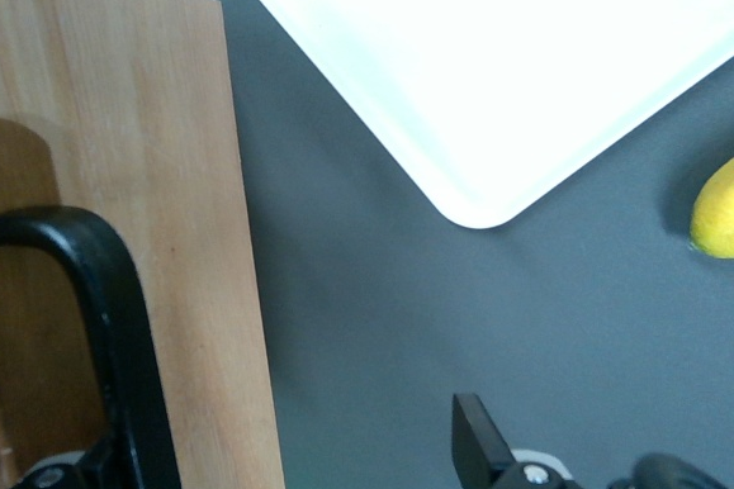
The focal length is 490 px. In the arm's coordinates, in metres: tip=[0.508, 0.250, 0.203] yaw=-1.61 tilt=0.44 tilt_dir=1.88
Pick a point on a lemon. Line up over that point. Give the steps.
Lemon: pixel (713, 214)
Going straight down, the gripper lands at: (445, 230)
Offset right in the picture ≈ 0.146 m
Offset up in the picture ≈ 0.031 m
Picture right, in the arm's axes = (cos(yaw), sin(yaw)) = (cos(-1.61), sin(-1.61)) = (-0.039, -0.999)
Picture up, in the arm's axes = (-sin(yaw), cos(yaw)) = (0.999, -0.039)
Move = offset right · picture right + offset up · picture up = 0.146 · (-0.039, -0.999) + 0.031 · (0.999, -0.039) = (0.025, -0.147) m
Goal = tip + move = (0.508, 0.250) + (0.025, -0.147) = (0.533, 0.103) m
Distance to move = √(0.025² + (-0.147)²) = 0.149 m
Lined up before moving (within 0.02 m)? 0.149 ≥ 0.02, so no
